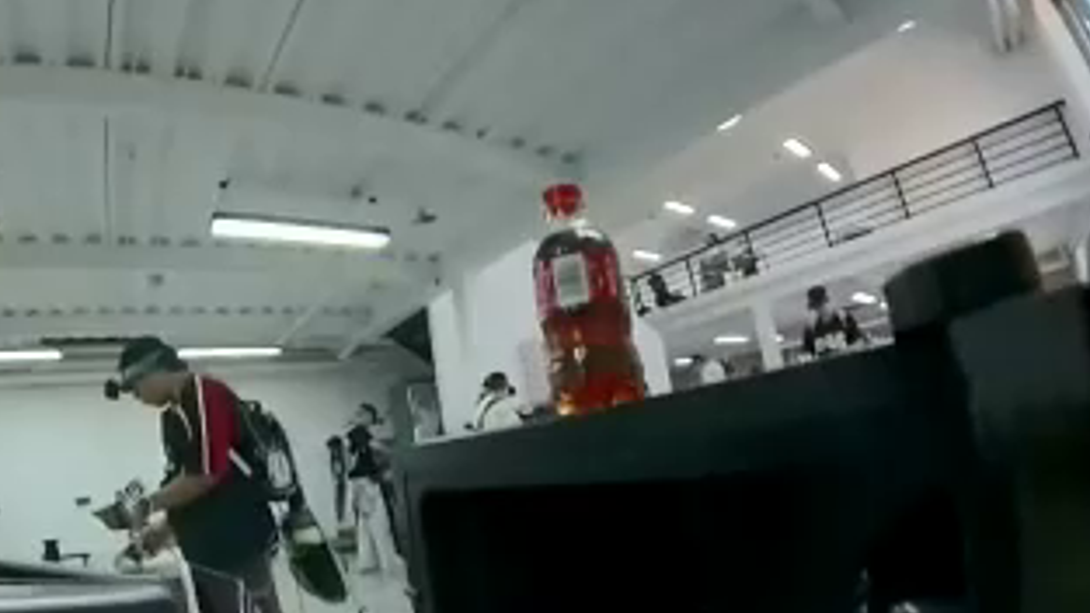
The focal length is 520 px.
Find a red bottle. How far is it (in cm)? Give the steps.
Position in the image: (572, 269)
Opposite edges: (538, 305), (620, 289)
Apparent size = √((620 - 538)² + (305 - 289)²) = 84 px
Physical size ≈ 5.3 cm
Depth = focal length · physical size / apparent size = 520 · 5.3 / 84 = 32.8 cm
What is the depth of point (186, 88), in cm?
209.1
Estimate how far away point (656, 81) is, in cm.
276.9
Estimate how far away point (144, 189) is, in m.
2.817
